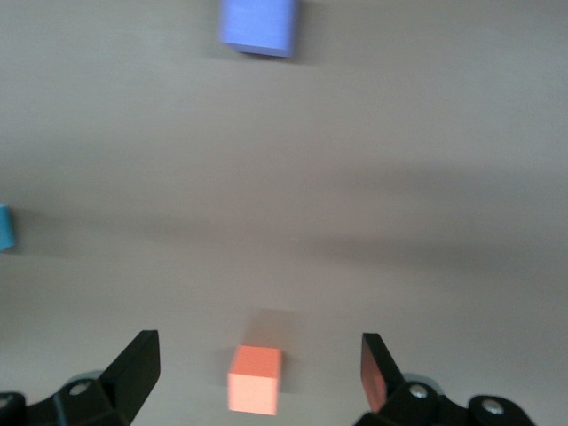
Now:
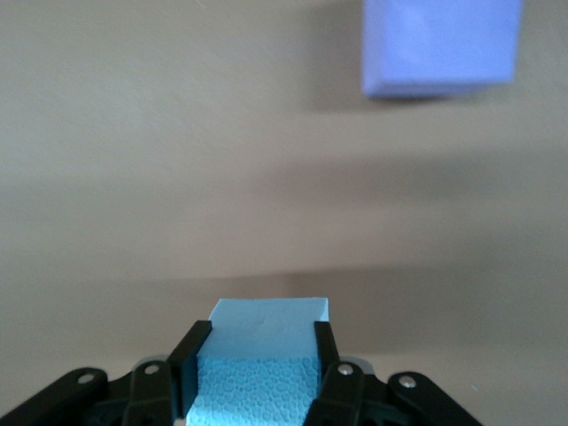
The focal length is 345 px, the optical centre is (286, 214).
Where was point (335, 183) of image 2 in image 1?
[218, 102]
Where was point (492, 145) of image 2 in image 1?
[306, 91]
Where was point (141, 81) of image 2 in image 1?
[112, 26]
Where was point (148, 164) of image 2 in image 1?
[114, 77]
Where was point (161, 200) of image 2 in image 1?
[120, 99]
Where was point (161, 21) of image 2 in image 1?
out of view
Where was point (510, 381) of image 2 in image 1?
[315, 236]
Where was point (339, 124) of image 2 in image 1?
[222, 67]
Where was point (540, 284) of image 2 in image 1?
[332, 178]
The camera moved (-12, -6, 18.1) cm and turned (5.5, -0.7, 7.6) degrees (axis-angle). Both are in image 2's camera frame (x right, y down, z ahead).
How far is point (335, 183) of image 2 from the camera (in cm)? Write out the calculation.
Same point in image 1: (218, 102)
Lens distortion: small
With the camera's turn undone = (218, 102) rotated by (-5.5, 0.7, -7.6) degrees = (212, 147)
Parallax in x = 212 - 335 = -123 px
Pixels from centre = 212 - 286 = -74 px
Depth = (focal length · move right - pixels from centre · move ahead) / parallax = (345 · (-12) - (-74) · 18.1) / (-123) = (-4140 - (-1339.4)) / (-123) = -2800.6 / (-123) = 22.8 cm
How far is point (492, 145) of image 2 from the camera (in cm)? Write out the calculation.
Same point in image 1: (306, 91)
Lens distortion: small
With the camera's turn undone = (306, 91) rotated by (-5.5, 0.7, -7.6) degrees = (296, 125)
Parallax in x = 296 - 492 = -196 px
Pixels from centre = 296 - 286 = 10 px
Depth = (focal length · move right - pixels from centre · move ahead) / parallax = (345 · (-12) - 10 · 18.1) / (-196) = (-4140 - 181) / (-196) = -4321 / (-196) = 22.0 cm
